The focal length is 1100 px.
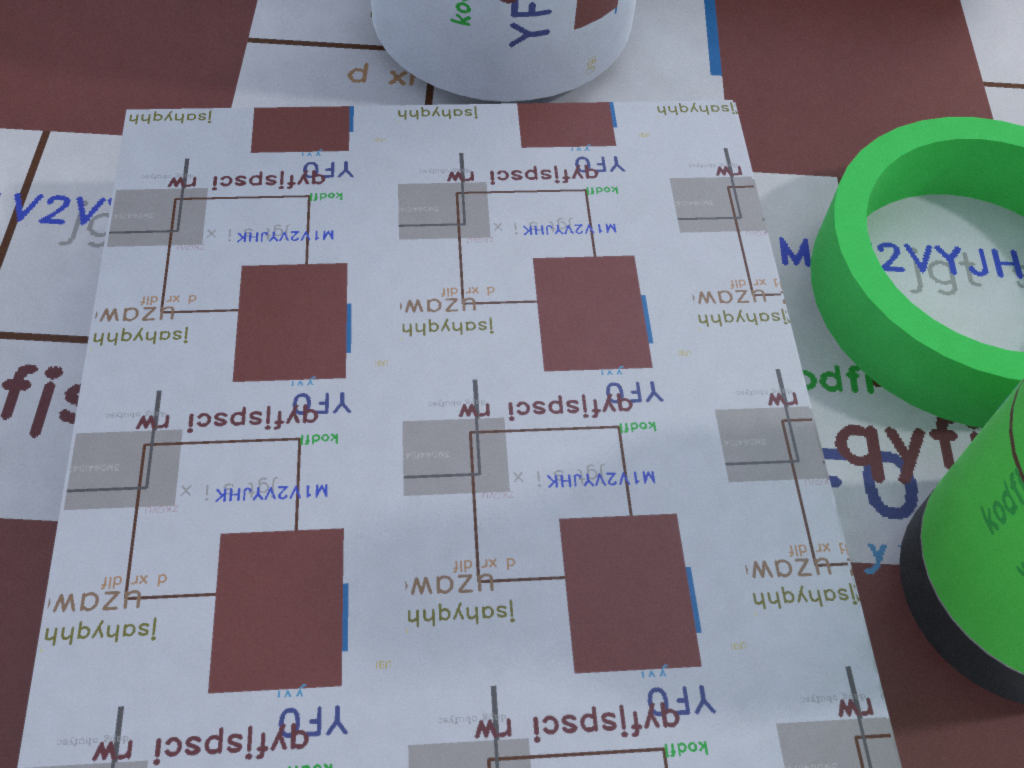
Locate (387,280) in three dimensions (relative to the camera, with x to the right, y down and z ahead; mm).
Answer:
(-31, -26, 273)

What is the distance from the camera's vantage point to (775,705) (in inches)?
8.66

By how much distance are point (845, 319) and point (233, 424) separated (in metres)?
0.166

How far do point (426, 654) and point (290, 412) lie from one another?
6.5cm

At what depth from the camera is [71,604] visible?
0.225 metres

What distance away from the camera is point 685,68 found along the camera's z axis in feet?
1.205

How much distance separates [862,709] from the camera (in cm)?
22.0

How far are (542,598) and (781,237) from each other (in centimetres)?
15.3

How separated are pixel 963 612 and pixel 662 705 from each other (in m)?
0.077

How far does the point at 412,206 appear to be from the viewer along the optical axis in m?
0.286

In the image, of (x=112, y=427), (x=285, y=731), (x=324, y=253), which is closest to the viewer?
(x=285, y=731)

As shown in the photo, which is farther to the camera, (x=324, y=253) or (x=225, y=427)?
(x=324, y=253)

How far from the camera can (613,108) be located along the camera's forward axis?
30.9 centimetres

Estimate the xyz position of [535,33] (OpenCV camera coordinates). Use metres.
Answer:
(0.007, -0.104, 0.325)

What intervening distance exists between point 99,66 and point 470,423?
19.7cm

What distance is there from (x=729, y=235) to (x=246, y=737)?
0.554 ft

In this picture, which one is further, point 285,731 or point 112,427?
point 112,427

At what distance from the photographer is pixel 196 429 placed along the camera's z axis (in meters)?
0.248

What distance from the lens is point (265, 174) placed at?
0.290m

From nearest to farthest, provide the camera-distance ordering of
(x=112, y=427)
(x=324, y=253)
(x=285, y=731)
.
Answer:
(x=285, y=731) → (x=112, y=427) → (x=324, y=253)

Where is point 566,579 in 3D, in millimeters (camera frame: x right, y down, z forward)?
(12, 41, 232)

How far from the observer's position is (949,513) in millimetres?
245
